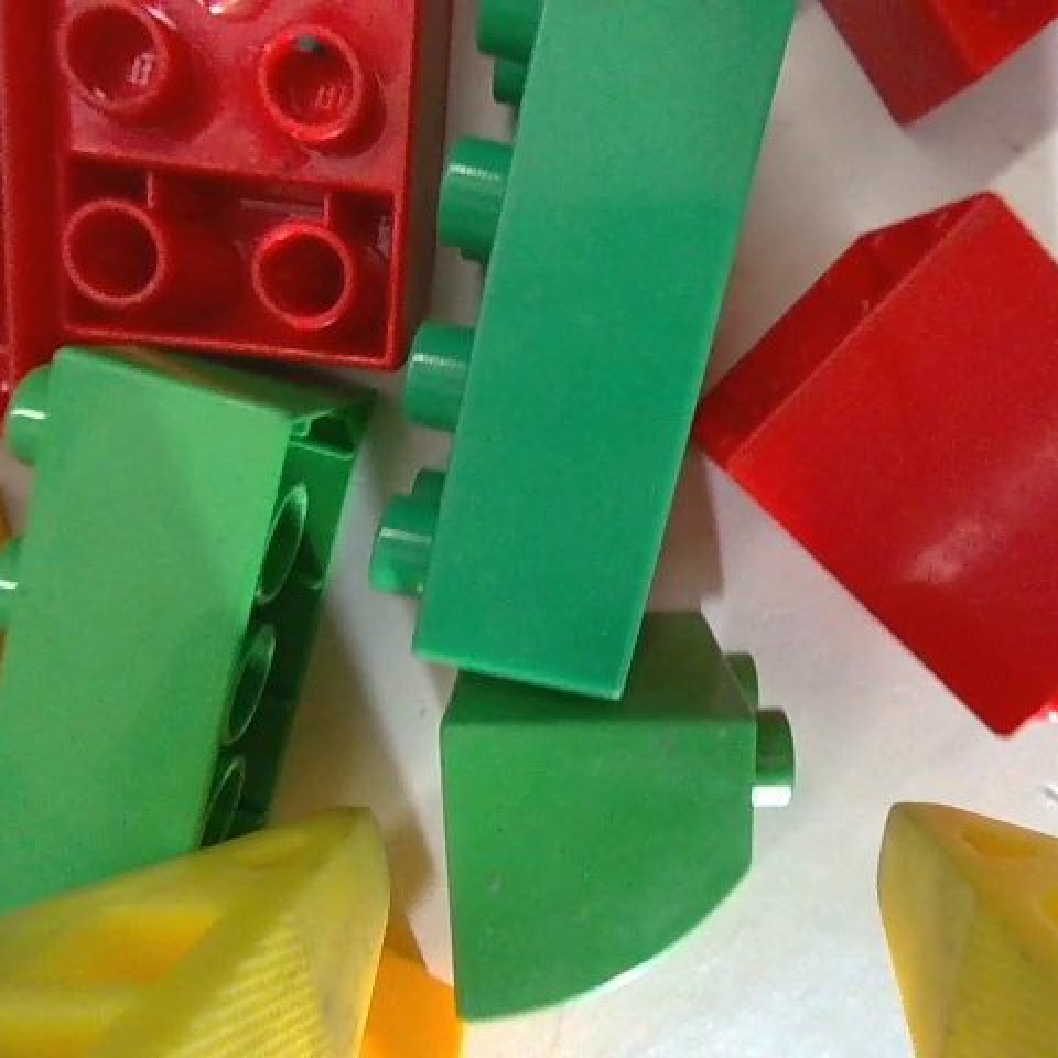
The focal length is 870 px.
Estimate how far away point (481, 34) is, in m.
0.07
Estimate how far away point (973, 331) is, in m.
0.07
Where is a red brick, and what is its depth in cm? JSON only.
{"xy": [970, 452], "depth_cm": 7.4}
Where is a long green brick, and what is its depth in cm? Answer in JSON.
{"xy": [576, 331], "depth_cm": 7.0}
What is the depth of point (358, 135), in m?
0.08
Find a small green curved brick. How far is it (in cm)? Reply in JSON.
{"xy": [598, 847], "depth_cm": 7.9}
